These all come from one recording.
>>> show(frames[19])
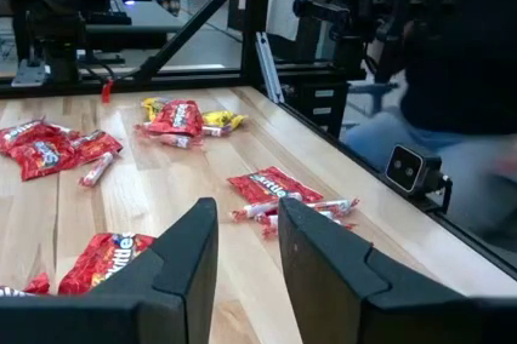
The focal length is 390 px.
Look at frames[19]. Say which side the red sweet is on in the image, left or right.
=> left
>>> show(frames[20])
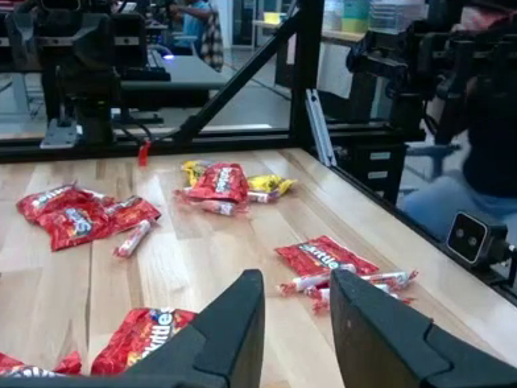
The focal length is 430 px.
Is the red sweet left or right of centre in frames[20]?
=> left
